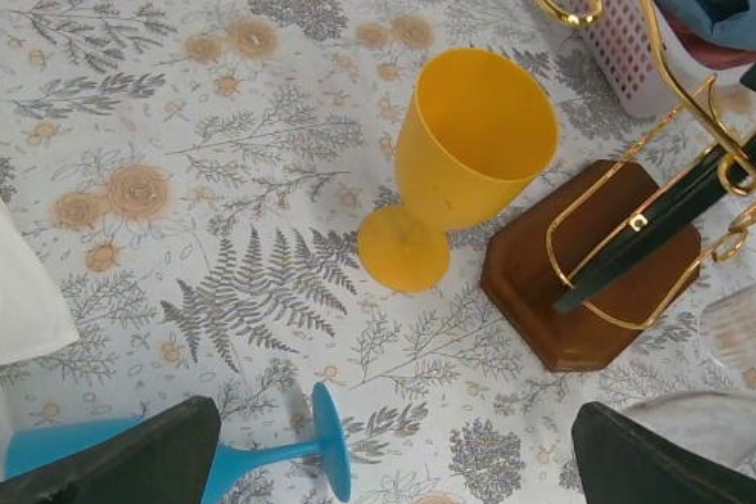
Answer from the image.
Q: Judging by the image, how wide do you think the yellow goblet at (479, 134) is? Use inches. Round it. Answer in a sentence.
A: The span of the yellow goblet at (479, 134) from edge to edge is 3 inches.
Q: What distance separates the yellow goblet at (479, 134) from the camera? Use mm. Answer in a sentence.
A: In camera coordinates, the yellow goblet at (479, 134) has a depth of 367 millimetres.
